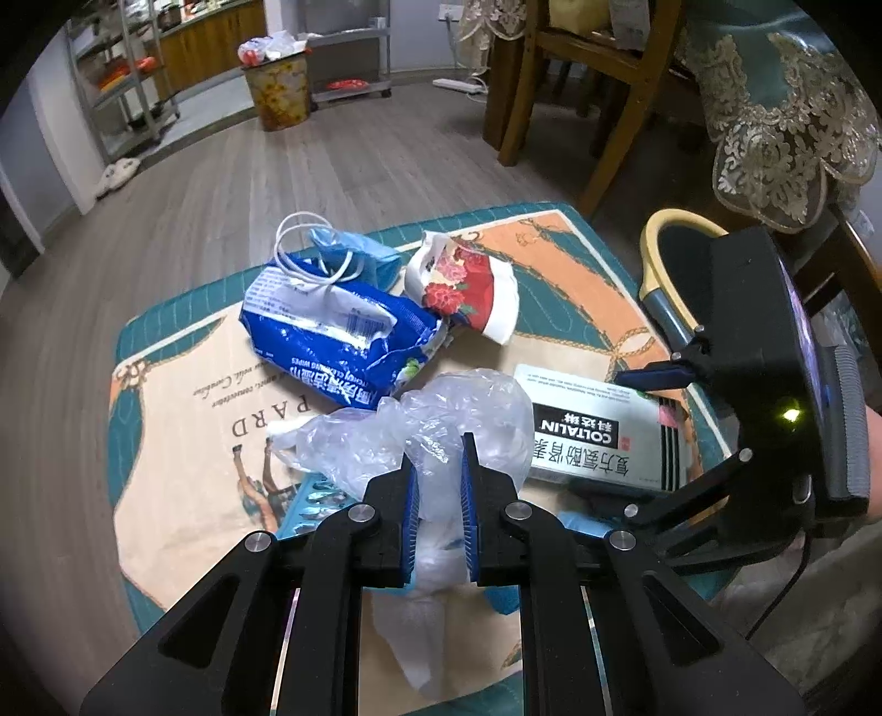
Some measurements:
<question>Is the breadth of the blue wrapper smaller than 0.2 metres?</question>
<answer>Yep.</answer>
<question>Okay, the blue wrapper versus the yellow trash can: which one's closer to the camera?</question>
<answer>The blue wrapper.</answer>
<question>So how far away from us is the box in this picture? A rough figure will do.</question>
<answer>Approx. 0.19 metres.</answer>
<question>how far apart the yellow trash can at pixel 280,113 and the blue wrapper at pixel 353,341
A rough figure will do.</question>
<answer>Approx. 1.19 metres.</answer>
